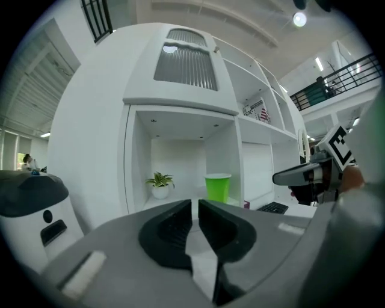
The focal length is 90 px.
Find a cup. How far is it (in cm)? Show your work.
Location: (217, 188)
Endpoints: (205, 185), (229, 188)
Apparent size = √((229 - 205)² + (188 - 185)²) = 24 px
True size ≈ 5.8 cm
Distance from the camera = focal length · true size / apparent size = 90 · 5.8 / 24 = 21.8 cm
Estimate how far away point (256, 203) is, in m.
0.557
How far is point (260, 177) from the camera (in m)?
0.607
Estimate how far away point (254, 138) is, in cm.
47.5
